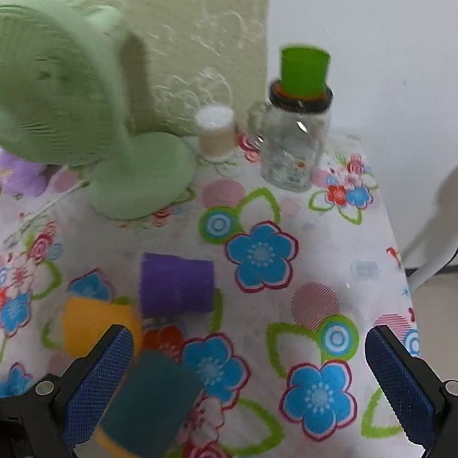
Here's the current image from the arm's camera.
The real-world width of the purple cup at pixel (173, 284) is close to 70 millimetres.
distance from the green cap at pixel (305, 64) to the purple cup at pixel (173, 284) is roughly 248 millimetres
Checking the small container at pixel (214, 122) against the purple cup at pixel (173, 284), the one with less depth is the purple cup.
